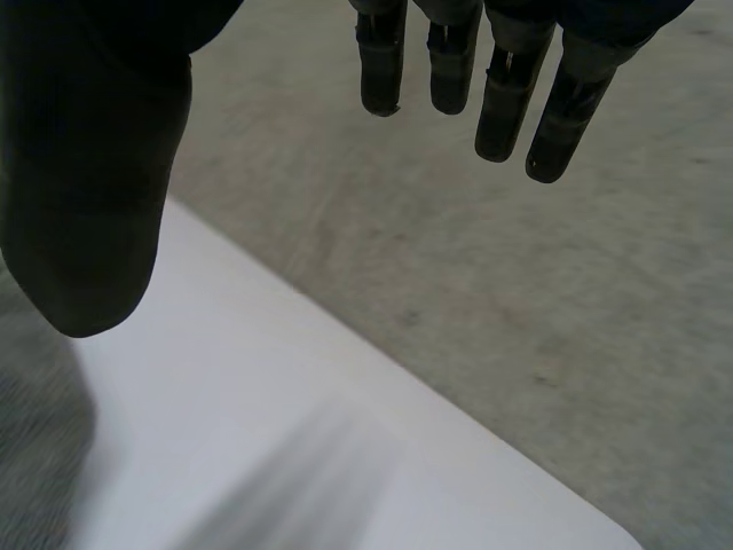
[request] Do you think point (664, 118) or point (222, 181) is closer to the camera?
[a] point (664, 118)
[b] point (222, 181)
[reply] a
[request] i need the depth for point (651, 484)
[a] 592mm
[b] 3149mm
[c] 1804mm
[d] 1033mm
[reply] a
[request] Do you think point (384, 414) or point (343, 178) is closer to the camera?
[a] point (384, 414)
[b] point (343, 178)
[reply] a
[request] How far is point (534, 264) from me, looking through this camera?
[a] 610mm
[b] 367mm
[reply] a
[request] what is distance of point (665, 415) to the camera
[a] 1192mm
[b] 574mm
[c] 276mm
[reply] b
